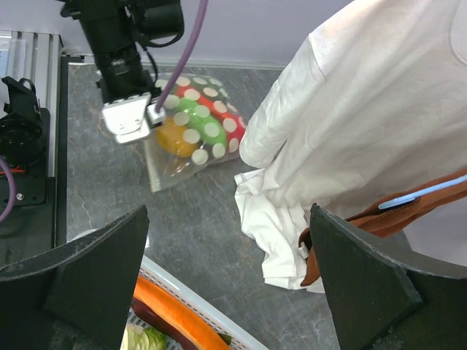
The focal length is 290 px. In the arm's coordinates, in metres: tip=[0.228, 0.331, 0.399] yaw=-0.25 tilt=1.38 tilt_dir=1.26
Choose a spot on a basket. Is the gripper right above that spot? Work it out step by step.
Basket: at (151, 271)
Spot straight below the gripper: (172, 287)
Gap right in the picture ≈ -0.030 m
Gap up in the picture ≈ 0.020 m
Picture right, in the arm's axes = (cos(yaw), sin(yaw)) = (cos(-0.25), sin(-0.25)) = (0.969, -0.247)
Picture up, in the arm's axes = (-sin(yaw), cos(yaw)) = (0.247, 0.969)
Move = gap right × picture right + gap up × picture up = -0.030 × (0.969, -0.247) + 0.020 × (0.247, 0.969) = (-0.024, 0.027) m
Target = tip + move = (0.228, 0.331) + (-0.024, 0.027) = (0.204, 0.358) m
Length of the move = √((-0.024)² + 0.027²) = 0.036 m
Lined up (within 0.02 m)? 0.036 ≥ 0.02, so no
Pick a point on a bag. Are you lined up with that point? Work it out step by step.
Bag: at (200, 135)
Spot straight below the gripper: (172, 287)
Gap right in the picture ≈ 0.026 m
Gap up in the picture ≈ 0.261 m
Picture right, in the arm's axes = (cos(yaw), sin(yaw)) = (cos(-0.25), sin(-0.25)) = (0.969, -0.247)
Picture up, in the arm's axes = (-sin(yaw), cos(yaw)) = (0.247, 0.969)
Move = gap right × picture right + gap up × picture up = 0.026 × (0.969, -0.247) + 0.261 × (0.247, 0.969) = (0.090, 0.246) m
Target = tip + move = (0.228, 0.331) + (0.090, 0.246) = (0.318, 0.577) m
Length of the move = √(0.090² + 0.246²) = 0.262 m
Lined up (within 0.02 m)? 0.262 ≥ 0.02, so no
